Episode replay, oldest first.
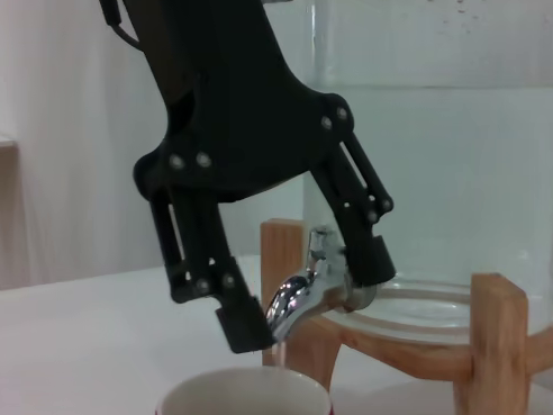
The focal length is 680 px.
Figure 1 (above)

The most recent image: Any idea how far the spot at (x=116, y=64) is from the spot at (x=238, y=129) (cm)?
103.8 centimetres.
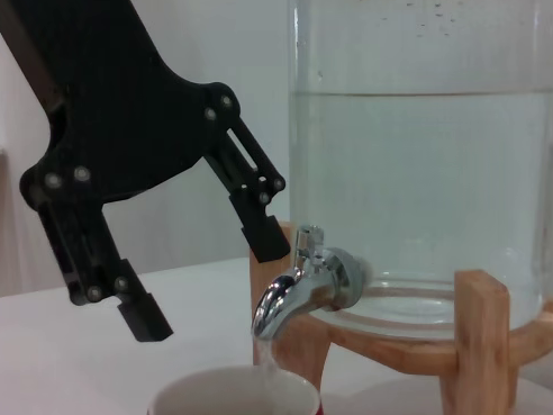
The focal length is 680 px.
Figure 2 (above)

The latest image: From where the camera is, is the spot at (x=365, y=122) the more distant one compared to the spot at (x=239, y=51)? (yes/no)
No.
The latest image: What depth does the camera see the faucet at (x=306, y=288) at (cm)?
36.2 centimetres.
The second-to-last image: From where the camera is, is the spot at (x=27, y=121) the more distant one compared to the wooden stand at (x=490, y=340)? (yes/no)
Yes.
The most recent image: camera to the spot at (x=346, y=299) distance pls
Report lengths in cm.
37.6 centimetres.
